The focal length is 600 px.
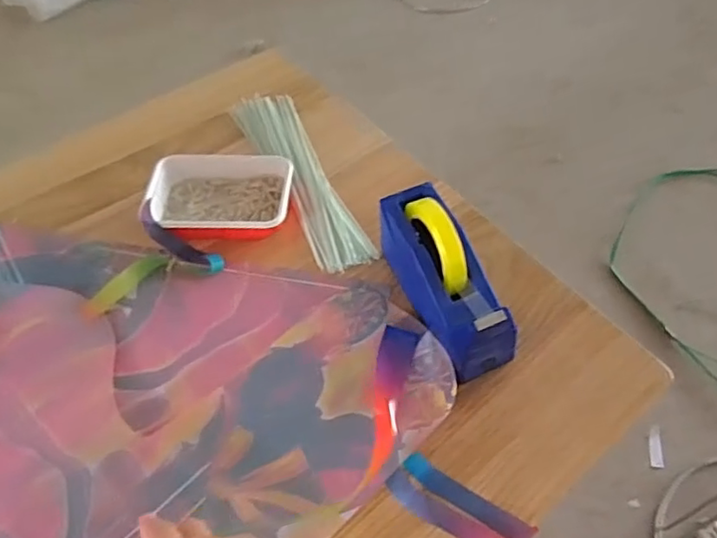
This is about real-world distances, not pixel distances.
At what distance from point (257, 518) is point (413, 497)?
141 millimetres

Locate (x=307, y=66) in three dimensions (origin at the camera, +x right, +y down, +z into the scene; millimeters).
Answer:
(-135, -587, 1794)

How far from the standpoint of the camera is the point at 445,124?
160.5cm

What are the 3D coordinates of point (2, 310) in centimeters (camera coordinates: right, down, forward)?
(-37.3, 4.5, 70.6)

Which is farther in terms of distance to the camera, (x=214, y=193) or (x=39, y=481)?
(x=214, y=193)

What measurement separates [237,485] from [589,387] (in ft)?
1.170

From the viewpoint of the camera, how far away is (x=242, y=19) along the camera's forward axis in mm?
1837

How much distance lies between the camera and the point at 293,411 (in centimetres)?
62.1

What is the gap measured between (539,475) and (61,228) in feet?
2.045

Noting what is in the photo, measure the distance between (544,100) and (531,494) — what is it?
121.4 centimetres

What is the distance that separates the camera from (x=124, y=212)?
2.604 feet

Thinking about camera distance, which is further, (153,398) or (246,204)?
(246,204)

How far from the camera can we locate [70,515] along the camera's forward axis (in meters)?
0.569

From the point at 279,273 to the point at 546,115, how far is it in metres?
1.047

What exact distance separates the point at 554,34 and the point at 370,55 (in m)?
0.539

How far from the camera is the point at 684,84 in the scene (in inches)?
58.12

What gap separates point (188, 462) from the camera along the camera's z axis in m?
0.597

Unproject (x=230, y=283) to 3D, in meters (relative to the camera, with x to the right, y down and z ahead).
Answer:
(-0.143, 0.017, 0.723)

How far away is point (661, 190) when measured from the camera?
1277mm

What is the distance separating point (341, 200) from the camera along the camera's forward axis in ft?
2.543

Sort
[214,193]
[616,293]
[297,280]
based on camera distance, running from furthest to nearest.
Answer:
1. [616,293]
2. [214,193]
3. [297,280]

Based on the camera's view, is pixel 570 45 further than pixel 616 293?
Yes

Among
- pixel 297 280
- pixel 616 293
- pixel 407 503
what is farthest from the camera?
pixel 616 293
